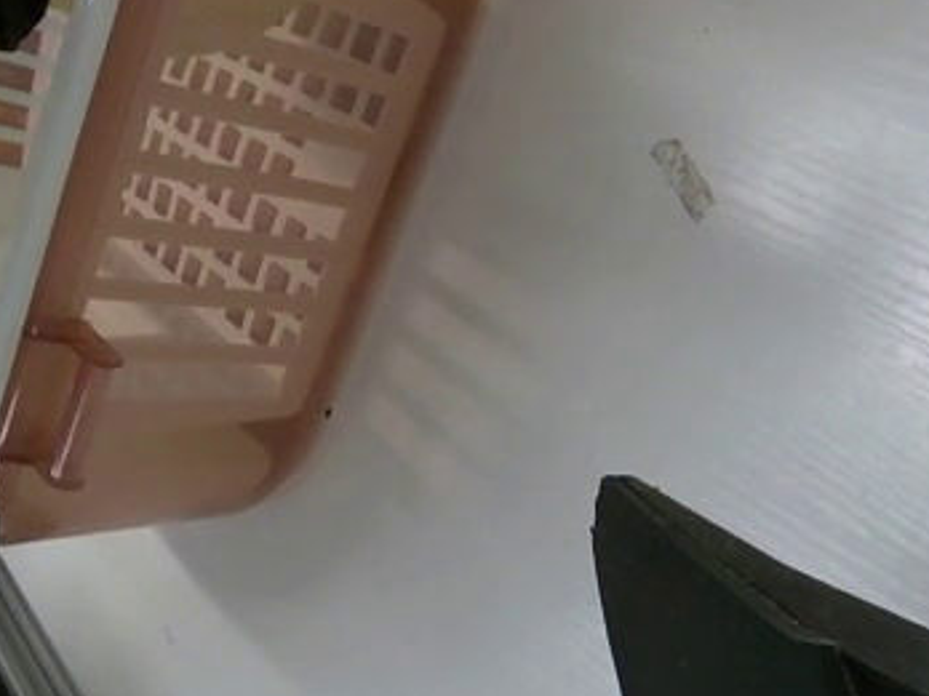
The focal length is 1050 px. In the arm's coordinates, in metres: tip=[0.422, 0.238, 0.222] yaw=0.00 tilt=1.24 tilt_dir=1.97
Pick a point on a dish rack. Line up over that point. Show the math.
Dish rack: at (73, 260)
Going straight down, the gripper lands at: (874, 522)
Offset right in the picture ≈ -0.165 m
Offset up in the picture ≈ 0.080 m
Picture right, in the arm's axes = (cos(yaw), sin(yaw)) = (cos(0.00), sin(0.00)) = (1.000, 0.000)
Picture up, in the arm's axes = (-sin(yaw), cos(yaw)) = (0.000, 1.000)
Move = offset right × picture right + offset up × picture up = -0.165 × (1.000, 0.000) + 0.080 × (0.000, 1.000) = (-0.165, 0.080) m
Goal = tip + move = (0.422, 0.238) + (-0.165, 0.080) = (0.257, 0.318) m
Length of the move = √((-0.165)² + 0.080²) = 0.183 m
Lined up before moving (within 0.02 m)? 0.183 ≥ 0.02, so no
